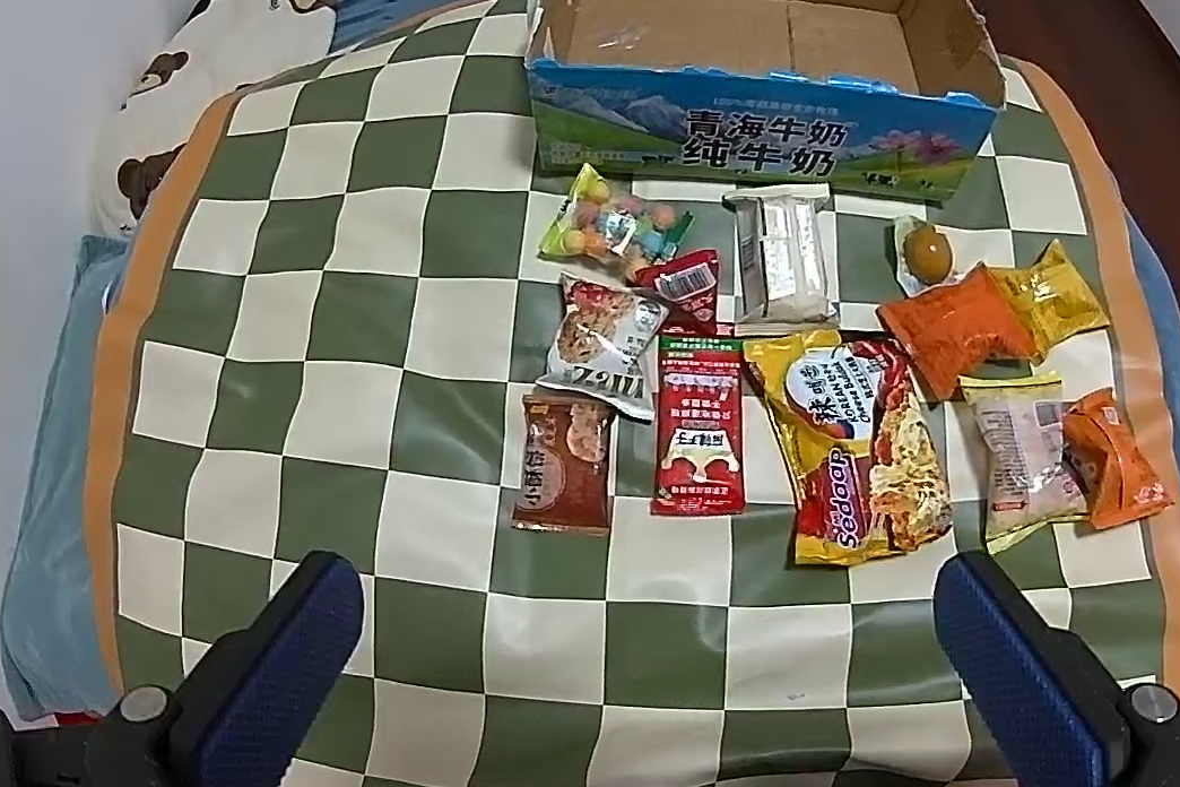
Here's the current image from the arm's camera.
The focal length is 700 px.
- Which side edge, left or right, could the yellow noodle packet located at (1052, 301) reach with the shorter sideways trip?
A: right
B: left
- A
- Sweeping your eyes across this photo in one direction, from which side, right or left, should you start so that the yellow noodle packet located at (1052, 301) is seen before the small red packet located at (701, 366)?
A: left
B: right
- B
